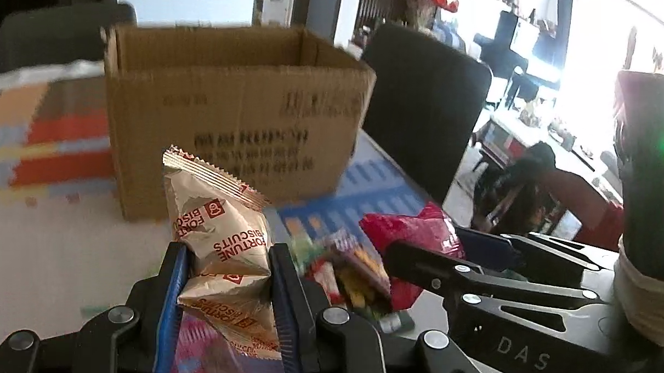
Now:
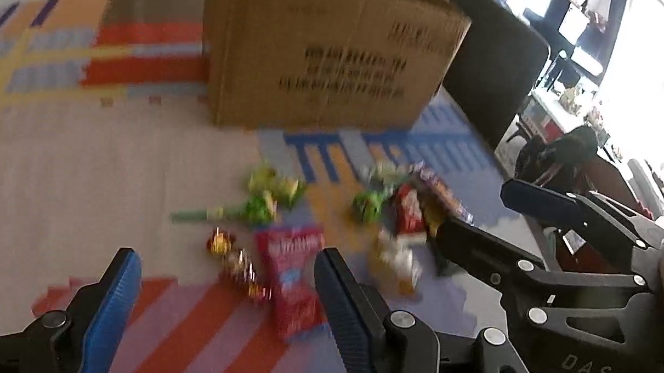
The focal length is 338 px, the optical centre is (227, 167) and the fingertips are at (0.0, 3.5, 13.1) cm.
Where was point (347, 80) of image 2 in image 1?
[247, 162]
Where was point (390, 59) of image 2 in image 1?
[288, 132]
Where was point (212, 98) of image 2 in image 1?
[119, 195]
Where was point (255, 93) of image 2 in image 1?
[154, 187]
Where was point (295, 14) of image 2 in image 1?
[174, 106]
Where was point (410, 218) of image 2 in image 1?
[326, 292]
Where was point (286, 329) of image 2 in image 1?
out of view
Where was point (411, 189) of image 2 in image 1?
[325, 263]
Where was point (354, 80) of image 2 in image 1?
[254, 160]
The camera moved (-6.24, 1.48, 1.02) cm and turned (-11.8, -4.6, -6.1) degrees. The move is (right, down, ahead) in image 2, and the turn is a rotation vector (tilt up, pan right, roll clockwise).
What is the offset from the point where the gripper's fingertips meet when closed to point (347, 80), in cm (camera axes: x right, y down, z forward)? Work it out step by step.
In image 1: (247, 162)
Lens distortion: too large to triangulate
Depth ≈ 28.1 cm
Right of the camera ≈ 10.8 cm
Down from the camera ≈ -7.8 cm
From the fingertips = (right, down, depth) − fingertips = (10.8, -7.8, 28.1) − (0.0, 3.5, 13.1) = (10.8, -11.3, 15.0) cm
Would closing now pinch that exact spot? no
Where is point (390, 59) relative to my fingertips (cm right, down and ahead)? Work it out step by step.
In image 1: (288, 132)
Lens distortion: too large to triangulate
Depth ≈ 26.5 cm
Right of the camera ≈ 14.5 cm
Down from the camera ≈ -9.7 cm
From the fingertips = (right, down, depth) − fingertips = (14.5, -9.7, 26.5) − (0.0, 3.5, 13.1) = (14.5, -13.2, 13.4) cm
Would closing now pinch that exact spot? no
